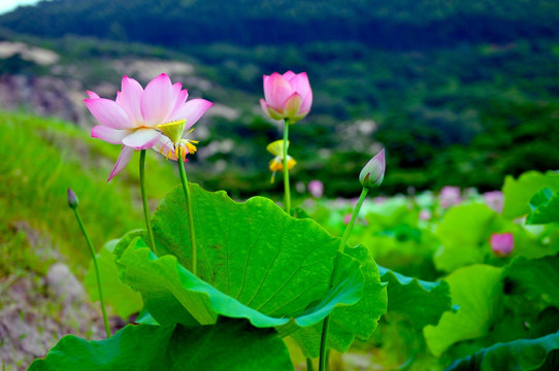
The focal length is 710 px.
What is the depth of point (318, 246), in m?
1.264
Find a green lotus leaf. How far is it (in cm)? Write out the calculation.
Position in the image: (237, 263)
Endpoints: (116, 250), (363, 277)
Size in pixels = sqrt((363 - 116)**2 + (277 - 250)**2) = 248 px
Real size ~ 45.0 cm
Depth = focal length * real size / size in pixels = 710 * 45.0 / 248 = 128.8 cm
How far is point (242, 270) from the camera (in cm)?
127.9
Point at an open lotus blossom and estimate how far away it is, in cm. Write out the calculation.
Position in the image: (141, 114)
Endpoints: (91, 132), (203, 99)
Size in pixels = sqrt((203 - 91)**2 + (132 - 99)**2) = 117 px
Real size ~ 20.2 cm
Depth = focal length * real size / size in pixels = 710 * 20.2 / 117 = 122.6 cm
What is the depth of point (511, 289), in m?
1.875
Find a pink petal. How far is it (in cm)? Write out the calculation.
Position in the image: (157, 101)
Endpoints: (150, 127), (163, 73)
Size in pixels = sqrt((163 - 150)**2 + (127 - 73)**2) = 56 px
Real size ~ 9.5 cm
Depth = focal length * real size / size in pixels = 710 * 9.5 / 56 = 120.4 cm
